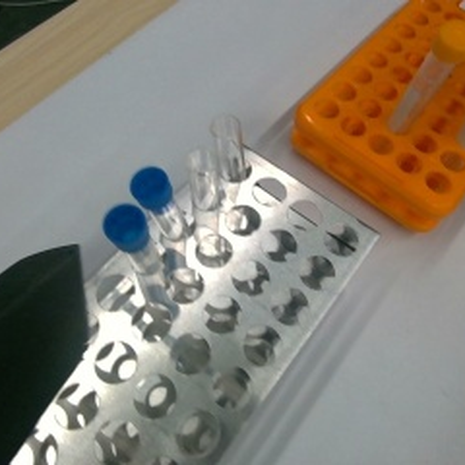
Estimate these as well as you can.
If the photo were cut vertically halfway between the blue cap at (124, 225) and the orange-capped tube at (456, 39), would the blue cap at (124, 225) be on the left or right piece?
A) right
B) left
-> B
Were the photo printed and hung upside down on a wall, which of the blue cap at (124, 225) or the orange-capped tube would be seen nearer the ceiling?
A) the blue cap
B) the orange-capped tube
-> A
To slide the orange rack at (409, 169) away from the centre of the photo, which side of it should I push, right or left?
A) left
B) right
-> A
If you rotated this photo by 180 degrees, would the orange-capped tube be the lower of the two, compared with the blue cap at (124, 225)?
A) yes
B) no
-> A
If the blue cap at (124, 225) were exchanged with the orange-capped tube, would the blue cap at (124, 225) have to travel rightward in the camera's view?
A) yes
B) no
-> A
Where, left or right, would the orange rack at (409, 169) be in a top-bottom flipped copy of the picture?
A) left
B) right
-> B
